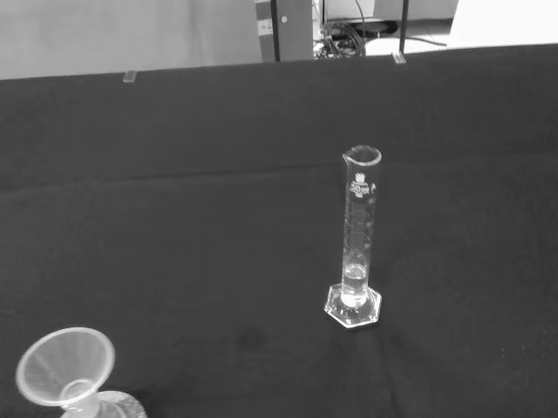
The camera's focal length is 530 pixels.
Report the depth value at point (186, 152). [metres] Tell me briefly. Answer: Approximately 0.790 meters.
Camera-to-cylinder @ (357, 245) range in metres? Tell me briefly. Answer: Roughly 0.490 meters.
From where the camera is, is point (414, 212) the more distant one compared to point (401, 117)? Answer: No.
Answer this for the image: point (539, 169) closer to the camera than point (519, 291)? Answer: No.
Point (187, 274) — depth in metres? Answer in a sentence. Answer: The depth is 0.608 meters.
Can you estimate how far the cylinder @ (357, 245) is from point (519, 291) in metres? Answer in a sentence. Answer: They're about 0.209 meters apart.
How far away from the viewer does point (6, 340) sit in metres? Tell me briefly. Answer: Maybe 0.551 meters.
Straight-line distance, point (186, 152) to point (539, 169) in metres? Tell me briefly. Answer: Close to 0.497 meters.
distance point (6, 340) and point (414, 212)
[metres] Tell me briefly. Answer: 0.483 meters
